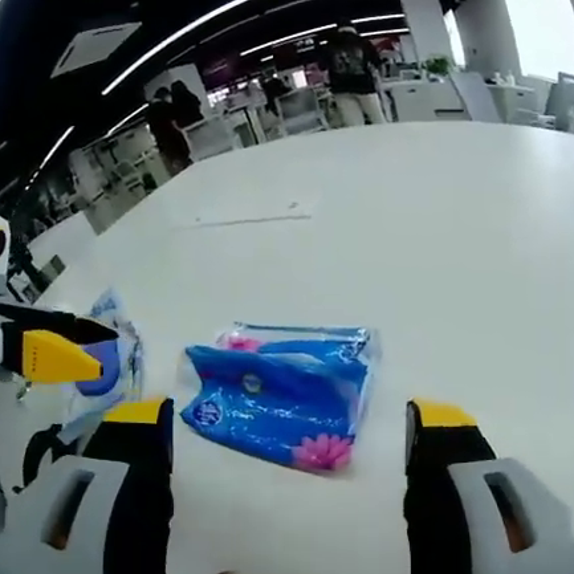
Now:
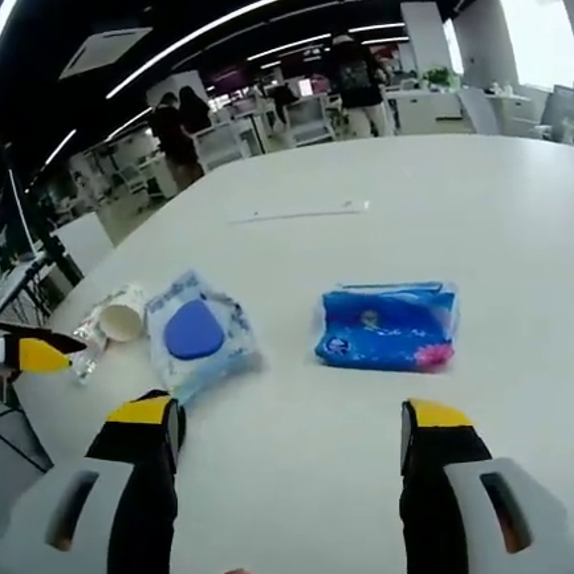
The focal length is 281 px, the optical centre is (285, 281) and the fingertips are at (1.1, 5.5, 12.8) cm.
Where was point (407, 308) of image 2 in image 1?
[301, 377]
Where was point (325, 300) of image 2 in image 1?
[190, 356]
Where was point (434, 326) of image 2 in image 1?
[337, 404]
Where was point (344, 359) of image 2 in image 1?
[212, 434]
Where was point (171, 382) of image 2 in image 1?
[67, 419]
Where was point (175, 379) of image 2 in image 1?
[71, 417]
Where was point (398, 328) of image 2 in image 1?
[288, 400]
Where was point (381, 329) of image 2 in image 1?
[264, 400]
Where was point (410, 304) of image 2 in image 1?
[305, 372]
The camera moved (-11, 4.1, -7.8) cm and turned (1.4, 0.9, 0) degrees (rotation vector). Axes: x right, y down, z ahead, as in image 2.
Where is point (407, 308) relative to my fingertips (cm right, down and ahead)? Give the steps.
Same point in image 1: (301, 377)
Lens distortion: too large to triangulate
Estimated depth ≈ 25.2 cm
Right of the camera ≈ 11.8 cm
Down from the camera ≈ 2.6 cm
Offset = (right, down, depth) − fingertips = (11.8, 2.6, 25.2) − (1.1, 5.5, 12.8) = (10.7, -2.9, 12.4) cm
Between the fingers? no
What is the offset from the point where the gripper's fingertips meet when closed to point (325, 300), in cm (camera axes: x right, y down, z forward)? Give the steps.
Same point in image 1: (190, 356)
Lens distortion: small
Without the rotation = (190, 356) rotated by (-1.4, -0.9, 0) degrees = (184, 364)
Parallax in x = 184 − 325 = -141 px
Pixels from centre = 184 − 285 = -101 px
Depth = (focal length × move right − pixels from centre × move ahead) / parallax = (281 × (-11) − (-101) × (-7.8)) / (-141) = (-3091 − 787.8) / (-141) = -3878.8 / (-141) = 27.5 cm
Right of the camera = (x − centre x) × depth / focal length = (325 − 285) × 27.5 / 281 = 3.9 cm
Down from the camera = (y − centre y) × depth / focal length = (300 − 281) × 27.5 / 281 = 1.9 cm
Offset = (right, down, depth) − fingertips = (3.9, 1.9, 27.5) − (1.1, 5.5, 12.8) = (2.8, -3.6, 14.7) cm
Between the fingers? no
